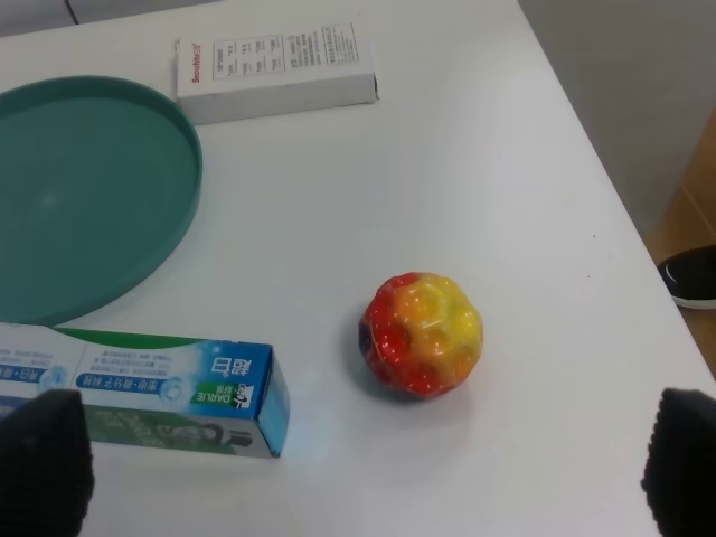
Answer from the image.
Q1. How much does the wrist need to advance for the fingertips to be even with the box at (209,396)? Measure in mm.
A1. ~188 mm

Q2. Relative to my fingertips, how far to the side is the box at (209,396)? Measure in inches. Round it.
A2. 3 in to the left

